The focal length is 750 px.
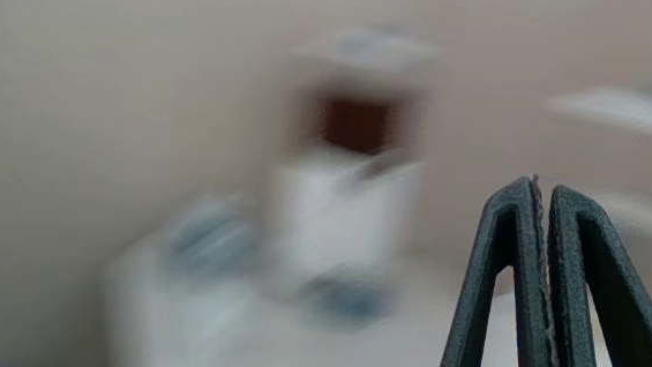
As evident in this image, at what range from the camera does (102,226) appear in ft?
4.94

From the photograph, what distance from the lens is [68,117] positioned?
4.740 ft

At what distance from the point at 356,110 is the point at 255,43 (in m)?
0.26

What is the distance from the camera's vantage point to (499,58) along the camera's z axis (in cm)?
163.7

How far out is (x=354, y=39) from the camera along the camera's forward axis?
1551 mm

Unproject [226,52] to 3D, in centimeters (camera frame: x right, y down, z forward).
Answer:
(-17.7, -24.4, 149.4)

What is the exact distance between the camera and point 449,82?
162.1cm

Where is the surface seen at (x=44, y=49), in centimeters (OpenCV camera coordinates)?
(-46.9, -22.6, 141.2)

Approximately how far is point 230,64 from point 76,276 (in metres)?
0.49

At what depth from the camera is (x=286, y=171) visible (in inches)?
62.22

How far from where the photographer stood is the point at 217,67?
4.910ft

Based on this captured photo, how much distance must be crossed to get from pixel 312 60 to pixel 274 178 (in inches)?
9.79

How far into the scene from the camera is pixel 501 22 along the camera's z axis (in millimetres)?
1622

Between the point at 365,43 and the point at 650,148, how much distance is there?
1.02 metres

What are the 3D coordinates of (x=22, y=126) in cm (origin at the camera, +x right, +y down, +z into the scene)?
(-51.4, -9.5, 142.9)

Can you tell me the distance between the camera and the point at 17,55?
1.40 meters
